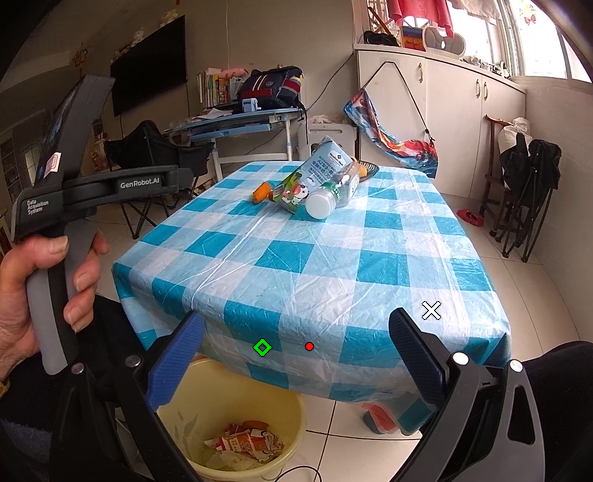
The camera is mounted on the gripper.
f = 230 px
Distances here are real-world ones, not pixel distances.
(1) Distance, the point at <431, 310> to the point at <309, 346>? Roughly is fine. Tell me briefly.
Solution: Around 11 centimetres, point to point.
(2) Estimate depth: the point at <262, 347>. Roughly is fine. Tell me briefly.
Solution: About 21 centimetres from the camera.
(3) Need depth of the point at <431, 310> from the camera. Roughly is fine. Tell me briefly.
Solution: Somewhere near 17 centimetres.
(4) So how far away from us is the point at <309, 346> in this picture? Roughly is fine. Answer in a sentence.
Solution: Its depth is about 19 centimetres.
